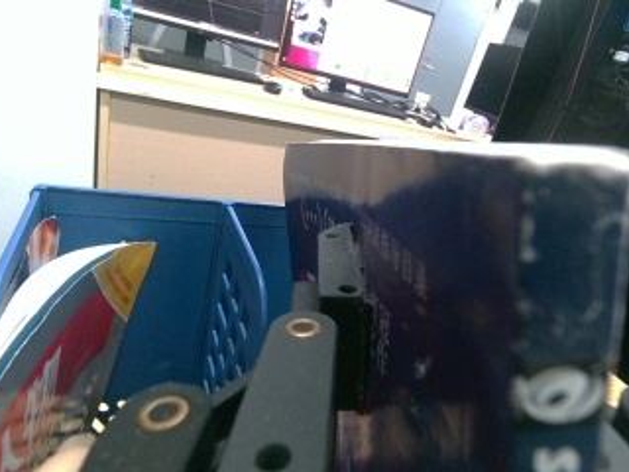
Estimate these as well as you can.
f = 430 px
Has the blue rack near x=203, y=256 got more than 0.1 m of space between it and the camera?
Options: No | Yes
Yes
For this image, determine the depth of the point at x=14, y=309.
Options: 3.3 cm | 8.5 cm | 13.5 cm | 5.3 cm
13.5 cm
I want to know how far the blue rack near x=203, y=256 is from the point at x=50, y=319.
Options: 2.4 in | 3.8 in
3.8 in
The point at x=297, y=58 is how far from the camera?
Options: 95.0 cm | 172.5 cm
172.5 cm
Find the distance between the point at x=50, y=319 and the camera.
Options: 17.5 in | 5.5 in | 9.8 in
5.5 in
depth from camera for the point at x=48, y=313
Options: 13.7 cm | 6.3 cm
13.7 cm
